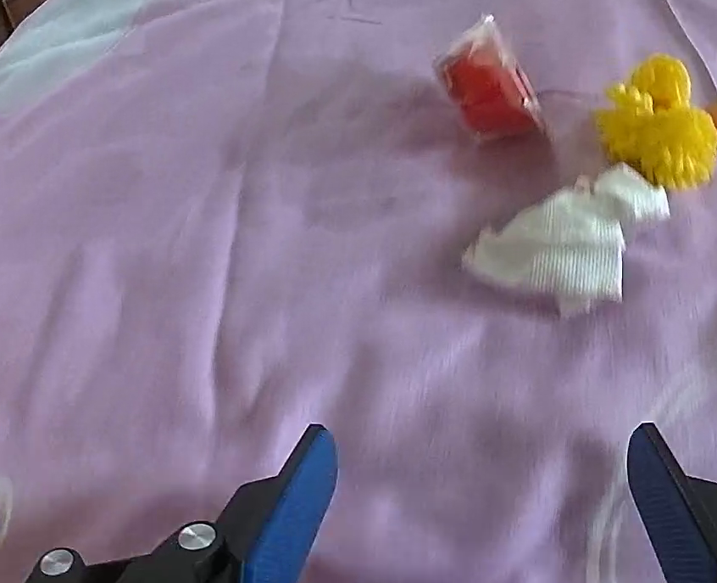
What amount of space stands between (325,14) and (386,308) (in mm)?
187

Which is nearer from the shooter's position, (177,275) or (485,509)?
(485,509)

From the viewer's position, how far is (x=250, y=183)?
209 mm

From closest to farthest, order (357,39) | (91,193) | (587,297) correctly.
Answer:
1. (587,297)
2. (91,193)
3. (357,39)

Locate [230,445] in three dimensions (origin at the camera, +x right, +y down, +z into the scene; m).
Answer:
(-0.042, 0.048, 0.158)

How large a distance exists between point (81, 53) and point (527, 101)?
11.39 inches

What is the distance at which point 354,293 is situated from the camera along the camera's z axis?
0.586ft

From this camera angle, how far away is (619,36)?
0.236 meters

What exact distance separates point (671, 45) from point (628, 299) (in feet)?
0.587

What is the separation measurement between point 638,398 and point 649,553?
50 mm

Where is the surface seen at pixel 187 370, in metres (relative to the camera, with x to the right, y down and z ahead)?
(-0.060, 0.026, 0.173)

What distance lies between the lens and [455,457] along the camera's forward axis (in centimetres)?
14.6

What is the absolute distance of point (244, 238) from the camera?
196 millimetres

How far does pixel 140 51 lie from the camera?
273 millimetres

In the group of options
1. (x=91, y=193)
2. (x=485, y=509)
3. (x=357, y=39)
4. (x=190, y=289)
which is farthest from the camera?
(x=357, y=39)

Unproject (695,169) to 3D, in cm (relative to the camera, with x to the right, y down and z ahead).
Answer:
(12.9, -5.0, 16.9)

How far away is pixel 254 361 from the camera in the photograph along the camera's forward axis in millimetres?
171

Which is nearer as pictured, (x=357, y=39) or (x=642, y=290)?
(x=642, y=290)

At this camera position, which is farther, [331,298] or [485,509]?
[331,298]

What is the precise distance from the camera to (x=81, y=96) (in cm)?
26.0

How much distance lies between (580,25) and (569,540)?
0.256m

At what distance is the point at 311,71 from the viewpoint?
0.240 m

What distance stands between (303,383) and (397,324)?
0.119 feet
